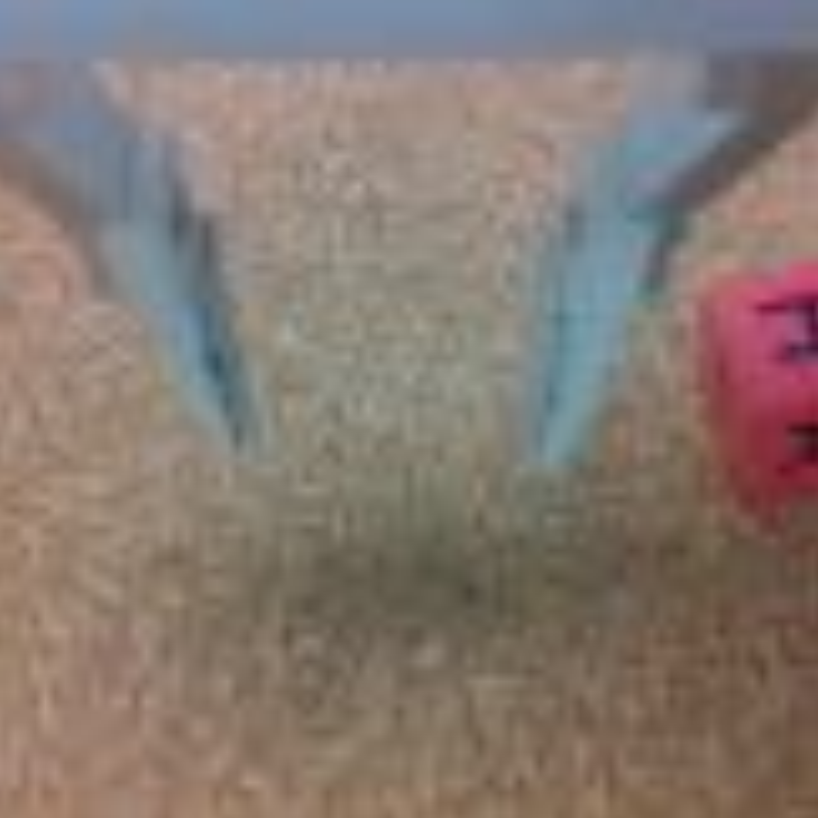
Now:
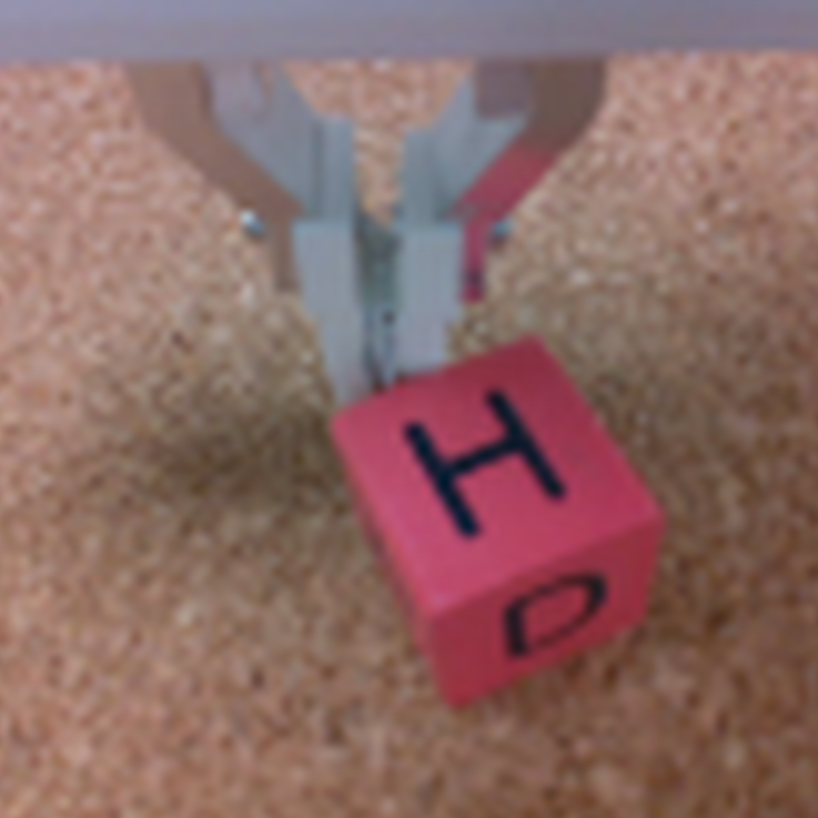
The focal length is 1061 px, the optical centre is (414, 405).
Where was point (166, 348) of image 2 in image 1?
out of view
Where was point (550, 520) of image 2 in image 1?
out of view
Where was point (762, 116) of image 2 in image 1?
out of view
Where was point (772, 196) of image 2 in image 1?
out of view
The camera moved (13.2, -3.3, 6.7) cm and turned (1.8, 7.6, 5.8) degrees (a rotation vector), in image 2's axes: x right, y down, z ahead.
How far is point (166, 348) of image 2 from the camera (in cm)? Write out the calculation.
Match in image 1: out of view, so can't triangulate
Estimated depth ~ 21.5 cm
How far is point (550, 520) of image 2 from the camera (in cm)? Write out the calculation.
Match in image 1: out of view, so can't triangulate
Estimated depth ~ 14.3 cm
